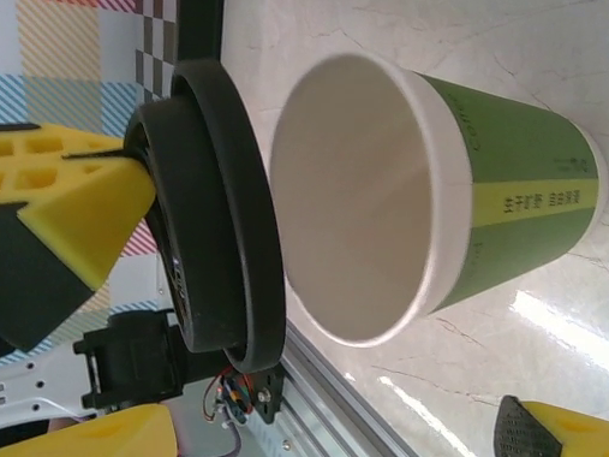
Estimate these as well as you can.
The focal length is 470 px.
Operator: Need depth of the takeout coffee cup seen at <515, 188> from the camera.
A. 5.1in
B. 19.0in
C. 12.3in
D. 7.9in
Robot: A.
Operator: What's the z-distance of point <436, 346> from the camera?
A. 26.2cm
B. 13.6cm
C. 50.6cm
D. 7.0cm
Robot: A.
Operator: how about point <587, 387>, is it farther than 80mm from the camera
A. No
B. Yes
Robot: B.
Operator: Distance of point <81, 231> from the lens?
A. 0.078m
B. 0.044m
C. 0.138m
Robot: C.
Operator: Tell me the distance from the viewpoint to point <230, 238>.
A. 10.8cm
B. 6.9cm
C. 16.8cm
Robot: A.
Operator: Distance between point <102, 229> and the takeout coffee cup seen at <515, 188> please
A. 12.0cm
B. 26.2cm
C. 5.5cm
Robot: A.
